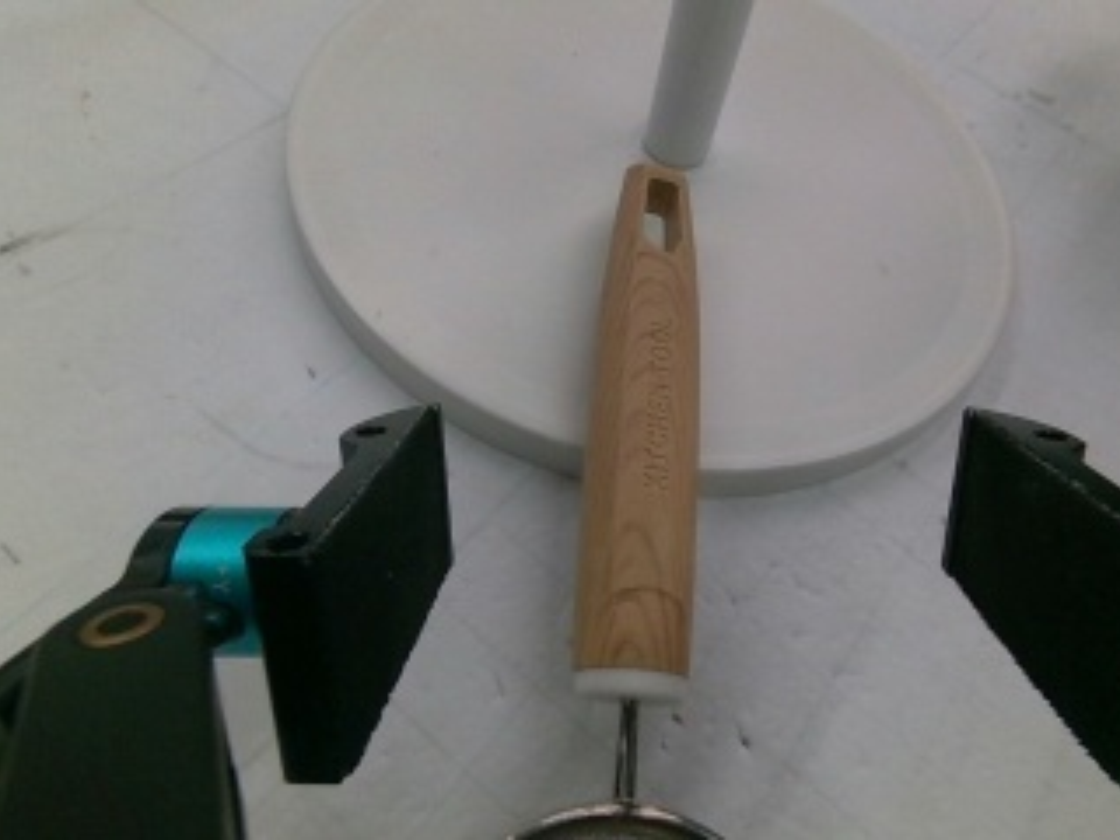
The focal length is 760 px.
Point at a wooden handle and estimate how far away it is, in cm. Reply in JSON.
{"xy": [635, 586], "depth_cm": 13.2}
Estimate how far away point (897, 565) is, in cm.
17.6
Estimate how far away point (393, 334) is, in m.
0.169
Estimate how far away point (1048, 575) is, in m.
0.083
